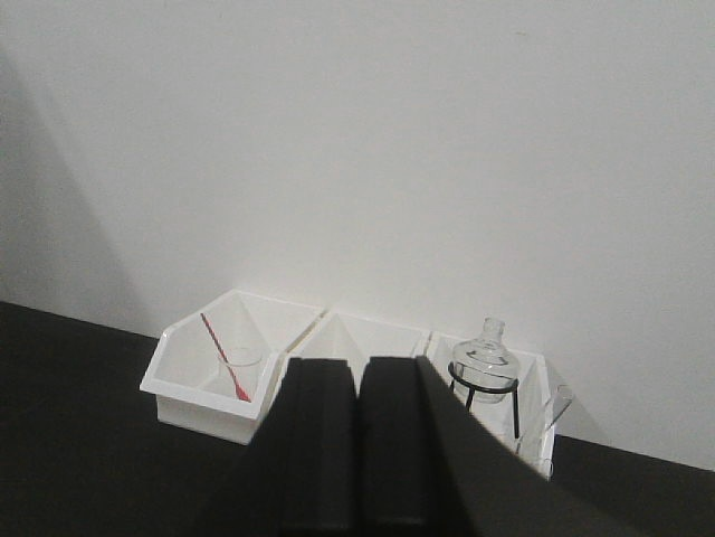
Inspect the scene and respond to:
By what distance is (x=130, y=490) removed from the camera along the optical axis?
56.7 cm

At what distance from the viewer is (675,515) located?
642mm

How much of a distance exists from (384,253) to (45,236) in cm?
57.3

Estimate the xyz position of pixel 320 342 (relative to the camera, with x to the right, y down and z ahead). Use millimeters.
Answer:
(-50, 125, 751)

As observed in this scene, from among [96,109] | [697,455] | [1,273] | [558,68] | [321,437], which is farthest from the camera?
[1,273]

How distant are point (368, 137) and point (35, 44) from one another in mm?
540

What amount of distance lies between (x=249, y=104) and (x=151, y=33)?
17.9 centimetres

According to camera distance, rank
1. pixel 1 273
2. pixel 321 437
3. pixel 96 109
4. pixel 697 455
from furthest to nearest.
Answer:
pixel 1 273 > pixel 96 109 > pixel 697 455 > pixel 321 437

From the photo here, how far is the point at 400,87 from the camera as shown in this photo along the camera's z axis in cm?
73.4

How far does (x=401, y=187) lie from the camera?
0.761 m

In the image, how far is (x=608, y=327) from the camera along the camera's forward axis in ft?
2.406

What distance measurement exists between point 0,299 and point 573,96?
0.979 m

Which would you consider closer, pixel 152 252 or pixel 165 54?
pixel 165 54

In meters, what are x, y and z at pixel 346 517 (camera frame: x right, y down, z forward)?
(-0.001, 0.035, 0.073)

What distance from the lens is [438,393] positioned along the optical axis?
10.1 centimetres

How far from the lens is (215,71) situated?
79.1 cm

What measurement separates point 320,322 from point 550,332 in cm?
31.7

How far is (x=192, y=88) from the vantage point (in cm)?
80.5

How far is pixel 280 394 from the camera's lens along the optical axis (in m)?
0.104

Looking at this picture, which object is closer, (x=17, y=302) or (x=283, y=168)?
(x=283, y=168)

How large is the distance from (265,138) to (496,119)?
1.058 ft

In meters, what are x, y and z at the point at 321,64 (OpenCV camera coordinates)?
(-0.048, -0.256, 0.753)
